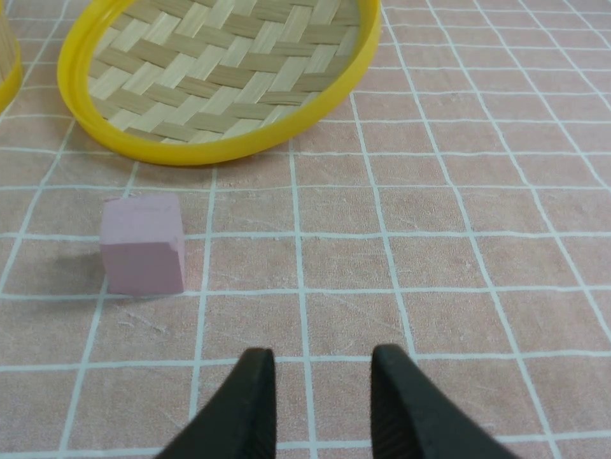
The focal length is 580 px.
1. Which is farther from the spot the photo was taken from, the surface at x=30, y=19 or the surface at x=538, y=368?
the surface at x=30, y=19
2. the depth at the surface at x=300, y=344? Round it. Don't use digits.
twenty-six centimetres
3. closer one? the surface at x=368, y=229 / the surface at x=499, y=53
the surface at x=368, y=229
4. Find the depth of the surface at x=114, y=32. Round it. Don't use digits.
forty-four centimetres
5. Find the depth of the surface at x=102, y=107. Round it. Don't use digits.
thirty-nine centimetres
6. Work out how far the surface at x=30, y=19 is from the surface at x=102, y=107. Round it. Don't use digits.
eighteen centimetres
